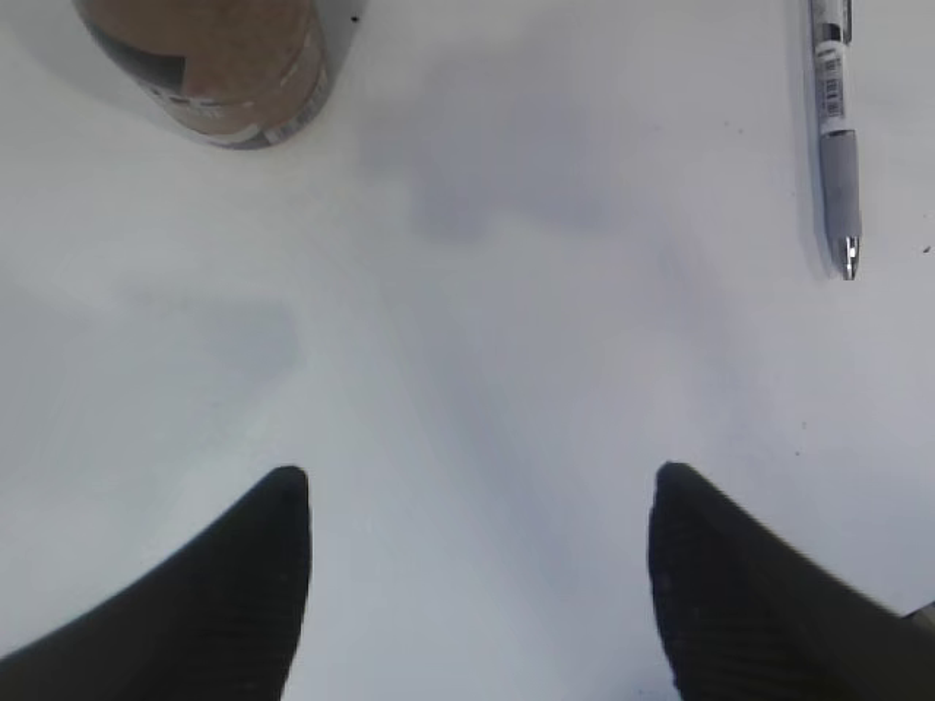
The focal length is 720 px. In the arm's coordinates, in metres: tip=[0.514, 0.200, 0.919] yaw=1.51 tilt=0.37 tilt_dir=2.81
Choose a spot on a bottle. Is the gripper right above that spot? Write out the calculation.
Bottle: at (235, 69)
Where the gripper would land: (434, 409)
Gap right in the picture ≈ -0.055 m
Gap up in the picture ≈ 0.097 m
Picture right, in the arm's axes = (cos(yaw), sin(yaw)) = (cos(1.51), sin(1.51)) = (0.061, 0.998)
Picture up, in the arm's axes = (-sin(yaw), cos(yaw)) = (-0.998, 0.061)
Move = gap right × picture right + gap up × picture up = -0.055 × (0.061, 0.998) + 0.097 × (-0.998, 0.061) = (-0.100, -0.049) m
Goal = tip + move = (0.514, 0.200) + (-0.100, -0.049) = (0.414, 0.151) m
Length of the move = √((-0.100)² + (-0.049)²) = 0.111 m
Lined up (within 0.02 m)? 0.111 ≥ 0.02, so no
